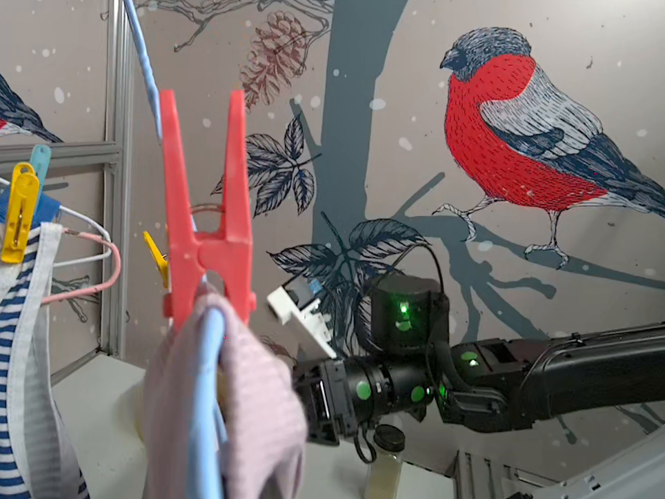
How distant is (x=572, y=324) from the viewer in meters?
0.819

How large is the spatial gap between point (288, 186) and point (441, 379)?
1.525 feet

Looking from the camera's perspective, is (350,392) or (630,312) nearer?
(350,392)

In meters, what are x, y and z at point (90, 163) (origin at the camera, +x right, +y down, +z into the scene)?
(-0.452, -0.151, 0.787)

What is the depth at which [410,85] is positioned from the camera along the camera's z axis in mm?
778

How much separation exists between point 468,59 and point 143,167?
0.612 metres

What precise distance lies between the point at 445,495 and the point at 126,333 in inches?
27.09

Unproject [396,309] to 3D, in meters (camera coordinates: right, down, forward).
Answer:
(0.056, 0.053, 0.473)

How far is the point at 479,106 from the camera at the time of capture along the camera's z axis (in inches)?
30.27

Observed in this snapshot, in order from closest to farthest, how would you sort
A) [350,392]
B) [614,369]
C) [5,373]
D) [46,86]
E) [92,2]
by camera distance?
[5,373] < [350,392] < [614,369] < [46,86] < [92,2]

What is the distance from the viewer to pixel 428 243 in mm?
830

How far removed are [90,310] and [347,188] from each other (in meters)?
0.612

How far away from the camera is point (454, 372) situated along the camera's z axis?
48.6 cm

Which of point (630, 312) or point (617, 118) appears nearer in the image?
point (617, 118)

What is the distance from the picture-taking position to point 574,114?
2.466ft

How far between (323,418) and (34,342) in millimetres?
239

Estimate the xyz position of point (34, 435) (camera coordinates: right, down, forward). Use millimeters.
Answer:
(-199, 118, 281)

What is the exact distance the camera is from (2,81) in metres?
0.617

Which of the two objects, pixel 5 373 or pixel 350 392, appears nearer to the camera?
pixel 5 373

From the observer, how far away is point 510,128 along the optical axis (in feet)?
2.526

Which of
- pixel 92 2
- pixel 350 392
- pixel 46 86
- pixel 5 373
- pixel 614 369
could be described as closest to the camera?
pixel 5 373

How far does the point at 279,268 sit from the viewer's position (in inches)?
34.98

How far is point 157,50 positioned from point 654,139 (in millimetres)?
798
